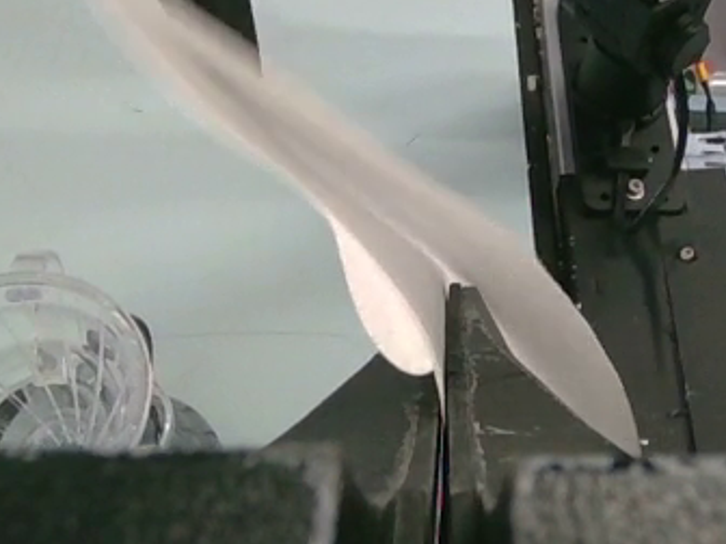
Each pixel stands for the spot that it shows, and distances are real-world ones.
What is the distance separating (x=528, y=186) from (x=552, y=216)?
0.03 m

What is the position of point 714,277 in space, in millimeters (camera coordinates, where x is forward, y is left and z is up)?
(527, -227, -4)

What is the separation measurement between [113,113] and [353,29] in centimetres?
18.5

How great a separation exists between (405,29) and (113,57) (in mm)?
216

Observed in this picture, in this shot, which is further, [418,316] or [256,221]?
[256,221]

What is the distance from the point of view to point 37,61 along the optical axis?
2.056ft

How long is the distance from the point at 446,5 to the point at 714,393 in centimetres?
35.6

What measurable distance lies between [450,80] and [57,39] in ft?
0.96

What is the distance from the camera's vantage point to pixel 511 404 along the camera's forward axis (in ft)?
0.30

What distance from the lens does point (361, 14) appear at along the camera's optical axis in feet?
2.12

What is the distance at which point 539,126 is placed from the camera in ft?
1.95

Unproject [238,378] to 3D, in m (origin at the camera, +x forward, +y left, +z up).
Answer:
(0.509, 0.071, -0.061)

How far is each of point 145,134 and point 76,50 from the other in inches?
3.87

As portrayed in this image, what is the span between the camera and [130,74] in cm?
62.0

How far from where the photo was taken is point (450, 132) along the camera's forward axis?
23.28 inches

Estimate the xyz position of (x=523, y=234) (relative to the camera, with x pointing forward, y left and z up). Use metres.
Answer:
(0.551, -0.107, 0.025)

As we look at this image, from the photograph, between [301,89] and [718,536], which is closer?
[718,536]

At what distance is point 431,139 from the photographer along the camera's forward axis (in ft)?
1.93

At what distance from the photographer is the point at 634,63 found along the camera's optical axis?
1.627 ft

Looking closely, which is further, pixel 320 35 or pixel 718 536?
pixel 320 35

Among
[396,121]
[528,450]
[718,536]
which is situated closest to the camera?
[718,536]

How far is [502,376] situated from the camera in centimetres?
10.1

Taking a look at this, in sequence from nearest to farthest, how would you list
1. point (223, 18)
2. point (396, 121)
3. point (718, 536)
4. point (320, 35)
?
point (718, 536)
point (223, 18)
point (396, 121)
point (320, 35)
